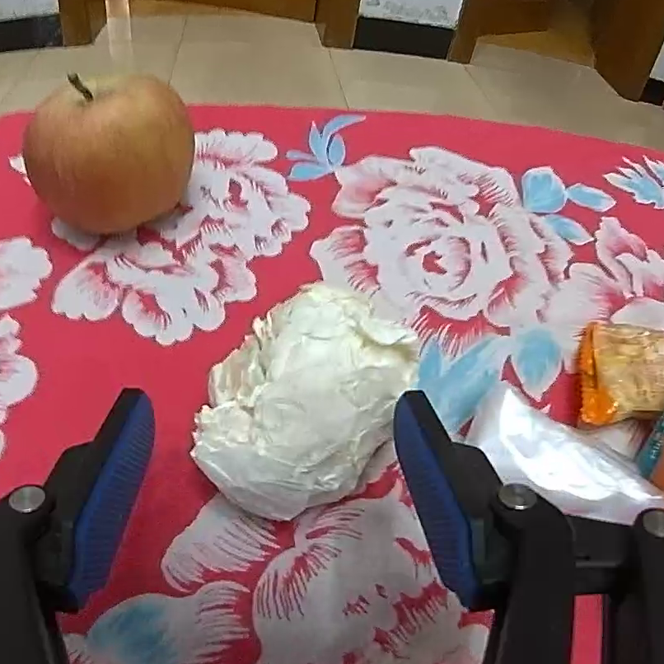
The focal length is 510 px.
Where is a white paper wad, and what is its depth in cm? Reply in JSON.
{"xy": [307, 413], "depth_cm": 11.7}
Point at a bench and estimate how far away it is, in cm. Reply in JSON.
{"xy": [369, 631], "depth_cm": 11.5}
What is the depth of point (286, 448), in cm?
11.5
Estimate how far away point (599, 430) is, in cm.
16.0
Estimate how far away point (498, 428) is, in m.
0.134
